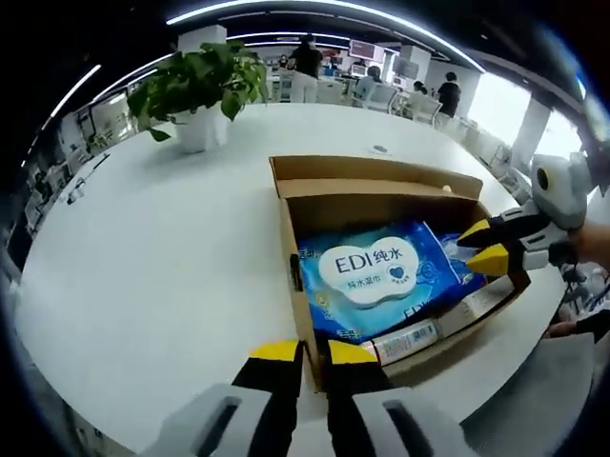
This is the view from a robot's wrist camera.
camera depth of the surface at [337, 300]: 18.0cm
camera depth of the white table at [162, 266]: 21.5cm
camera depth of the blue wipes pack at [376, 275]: 19.0cm
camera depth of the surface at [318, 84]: 207.3cm
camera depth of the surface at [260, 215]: 28.4cm
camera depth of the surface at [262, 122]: 56.5cm
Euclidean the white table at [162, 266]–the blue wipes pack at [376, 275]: 26.9cm
